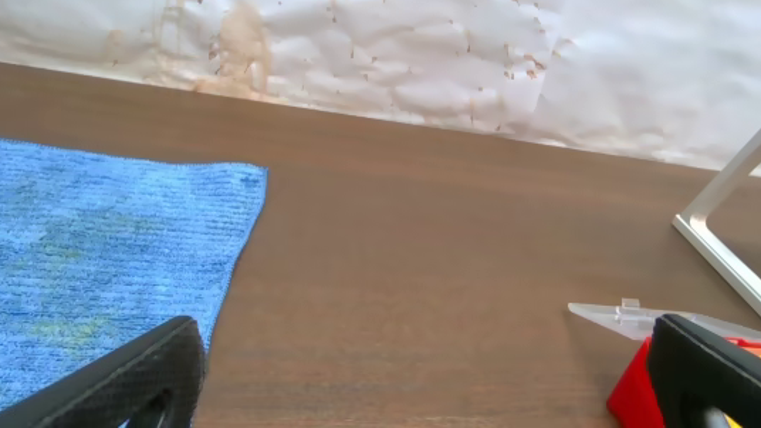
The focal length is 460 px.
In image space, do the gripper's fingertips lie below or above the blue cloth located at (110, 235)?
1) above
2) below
2)
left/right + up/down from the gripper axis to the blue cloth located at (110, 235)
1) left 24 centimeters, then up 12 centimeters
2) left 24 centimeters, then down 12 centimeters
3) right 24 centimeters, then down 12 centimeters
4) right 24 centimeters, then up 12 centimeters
2)
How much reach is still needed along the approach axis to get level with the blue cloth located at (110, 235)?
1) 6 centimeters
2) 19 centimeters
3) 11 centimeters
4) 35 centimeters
2)
